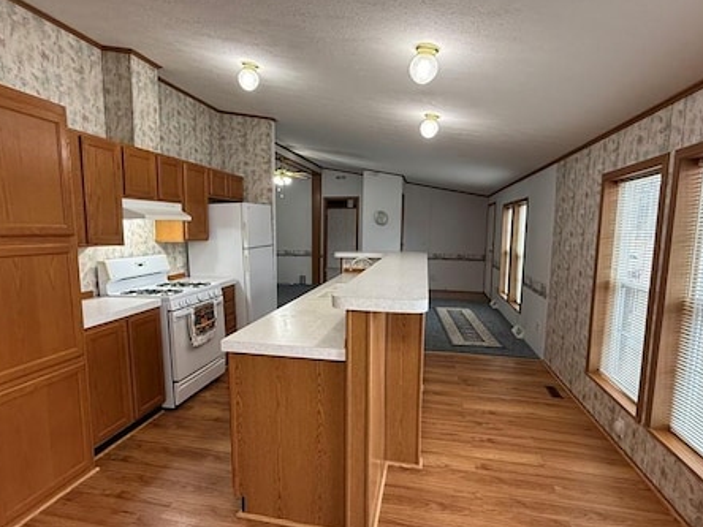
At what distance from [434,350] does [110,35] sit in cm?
428

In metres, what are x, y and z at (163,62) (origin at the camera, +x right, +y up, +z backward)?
(-1.51, 1.60, -3.42)

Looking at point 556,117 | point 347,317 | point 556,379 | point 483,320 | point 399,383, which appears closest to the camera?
point 347,317

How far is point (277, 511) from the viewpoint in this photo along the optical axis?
2.06m

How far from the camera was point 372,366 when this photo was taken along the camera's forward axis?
190 centimetres

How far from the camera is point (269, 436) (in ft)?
6.67

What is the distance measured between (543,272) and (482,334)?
1.36m

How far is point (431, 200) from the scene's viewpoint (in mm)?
9394

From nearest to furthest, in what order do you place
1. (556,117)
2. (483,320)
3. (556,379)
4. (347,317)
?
(347,317), (556,117), (556,379), (483,320)

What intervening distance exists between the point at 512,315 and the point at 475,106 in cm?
427

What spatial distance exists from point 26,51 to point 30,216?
1337 millimetres

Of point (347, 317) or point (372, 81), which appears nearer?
point (347, 317)

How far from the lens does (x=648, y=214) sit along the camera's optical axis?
2.89 meters

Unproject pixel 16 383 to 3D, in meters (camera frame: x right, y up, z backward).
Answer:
(-1.59, -0.57, -1.92)

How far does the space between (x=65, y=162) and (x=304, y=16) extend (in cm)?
143

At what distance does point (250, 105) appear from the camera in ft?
14.7

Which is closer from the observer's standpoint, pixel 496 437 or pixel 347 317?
pixel 347 317

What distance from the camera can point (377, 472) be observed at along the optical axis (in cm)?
221

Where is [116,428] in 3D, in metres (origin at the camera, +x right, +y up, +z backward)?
(-1.57, -1.10, -2.73)

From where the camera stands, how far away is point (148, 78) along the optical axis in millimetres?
3502

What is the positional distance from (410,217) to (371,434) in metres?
7.75

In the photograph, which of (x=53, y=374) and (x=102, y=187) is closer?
(x=53, y=374)

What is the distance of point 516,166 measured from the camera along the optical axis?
219 inches
